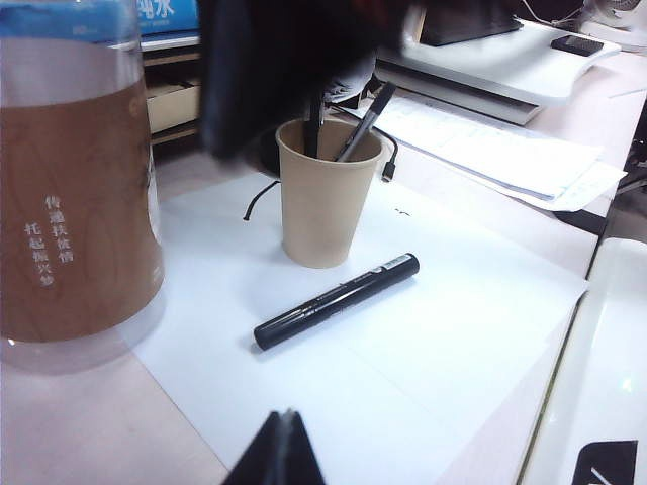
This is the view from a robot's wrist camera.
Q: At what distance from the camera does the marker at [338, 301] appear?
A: About 302 mm.
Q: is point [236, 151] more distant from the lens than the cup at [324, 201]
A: No.
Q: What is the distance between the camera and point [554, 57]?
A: About 846 mm.
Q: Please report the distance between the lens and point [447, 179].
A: About 506 mm.
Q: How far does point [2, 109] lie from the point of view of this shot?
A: About 160 mm.
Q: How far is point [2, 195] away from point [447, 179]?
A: About 419 mm.
